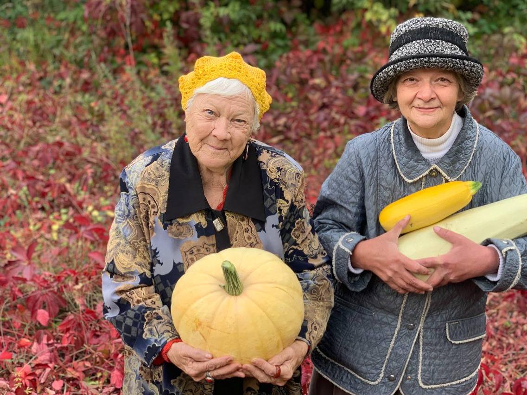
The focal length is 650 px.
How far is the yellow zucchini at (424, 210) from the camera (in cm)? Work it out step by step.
Edge pixels: (379, 224), (481, 186)
Physical size ≈ 40.0 cm
Apparent size = √((481 - 379)² + (224 - 186)²) = 109 px
Distance = focal length × physical size / apparent size = 650 × 40.0 / 109 = 238.5 cm
